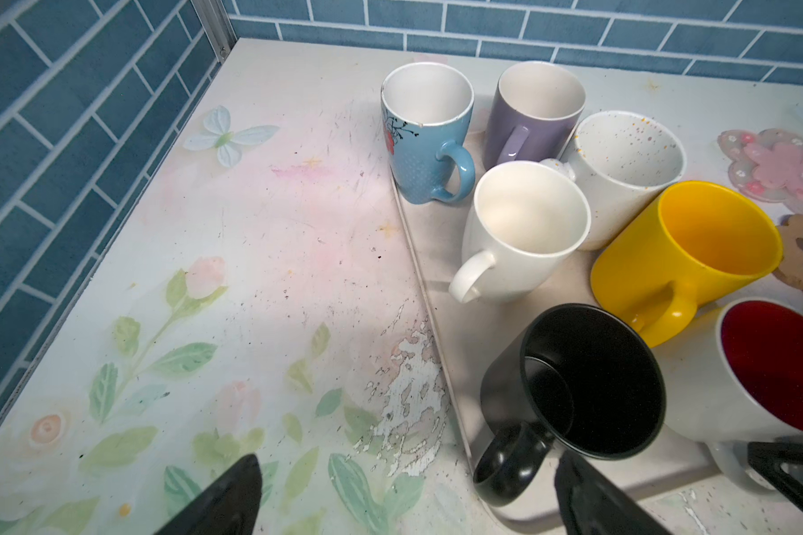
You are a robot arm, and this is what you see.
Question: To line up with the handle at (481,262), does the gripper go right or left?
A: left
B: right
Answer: B

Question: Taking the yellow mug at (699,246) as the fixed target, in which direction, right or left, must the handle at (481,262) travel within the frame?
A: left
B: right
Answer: B

